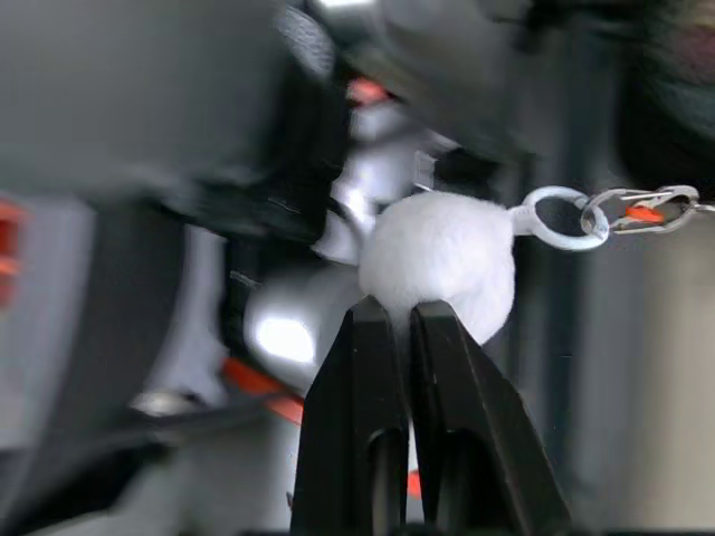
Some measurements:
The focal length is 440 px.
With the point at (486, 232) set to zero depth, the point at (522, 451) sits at -4.2 cm.
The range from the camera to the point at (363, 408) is 6.4 cm.
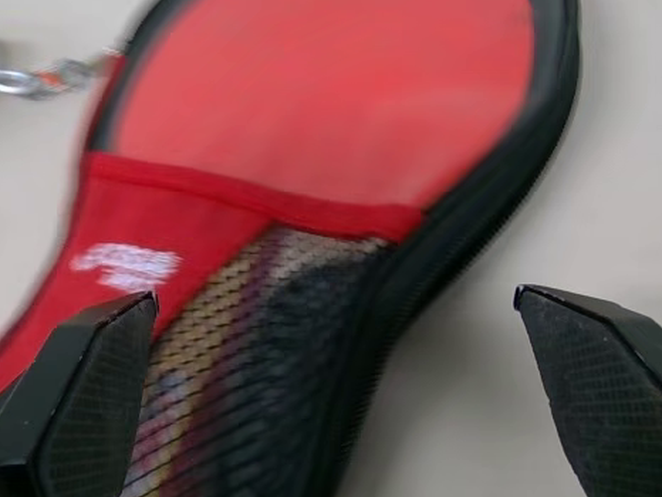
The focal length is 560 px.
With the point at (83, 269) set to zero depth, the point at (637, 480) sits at -9.3 cm.
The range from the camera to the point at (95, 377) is 7.0 cm.
